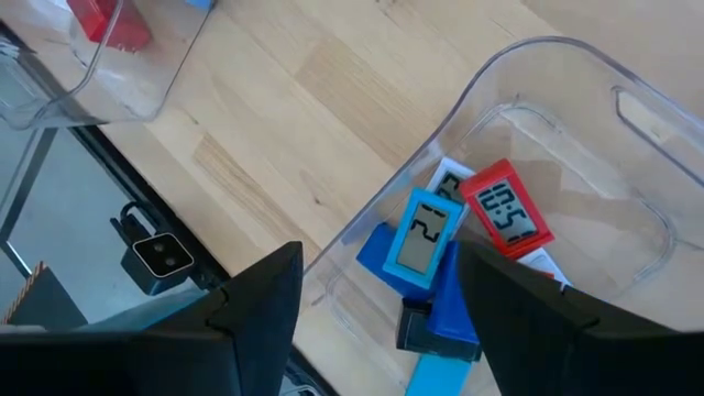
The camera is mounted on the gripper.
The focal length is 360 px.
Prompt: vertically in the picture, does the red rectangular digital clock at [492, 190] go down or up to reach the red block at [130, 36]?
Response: up

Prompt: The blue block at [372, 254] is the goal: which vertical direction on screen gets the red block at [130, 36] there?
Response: down

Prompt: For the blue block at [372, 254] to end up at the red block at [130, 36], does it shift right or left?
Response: left

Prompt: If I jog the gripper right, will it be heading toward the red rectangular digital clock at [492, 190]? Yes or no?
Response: Yes.

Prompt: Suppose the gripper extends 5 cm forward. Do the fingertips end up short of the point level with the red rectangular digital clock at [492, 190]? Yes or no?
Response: Yes.

